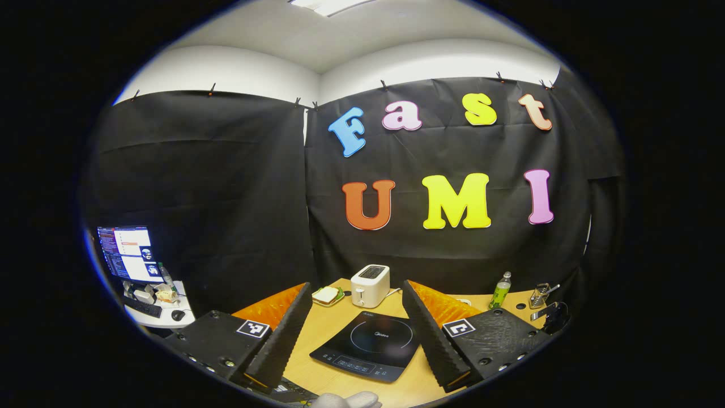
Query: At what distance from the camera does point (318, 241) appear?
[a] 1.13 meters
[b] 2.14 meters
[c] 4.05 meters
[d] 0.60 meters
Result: a
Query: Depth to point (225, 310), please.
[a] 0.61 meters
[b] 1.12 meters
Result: a
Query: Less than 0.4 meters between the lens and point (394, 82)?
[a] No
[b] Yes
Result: a
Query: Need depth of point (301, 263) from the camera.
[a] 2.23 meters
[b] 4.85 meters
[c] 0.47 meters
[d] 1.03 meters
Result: d
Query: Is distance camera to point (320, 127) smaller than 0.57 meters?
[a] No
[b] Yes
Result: a
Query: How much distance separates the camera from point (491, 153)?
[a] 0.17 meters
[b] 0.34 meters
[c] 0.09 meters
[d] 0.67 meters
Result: d
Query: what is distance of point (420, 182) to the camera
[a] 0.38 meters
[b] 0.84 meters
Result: b
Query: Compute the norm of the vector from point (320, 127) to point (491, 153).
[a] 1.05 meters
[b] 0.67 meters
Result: a
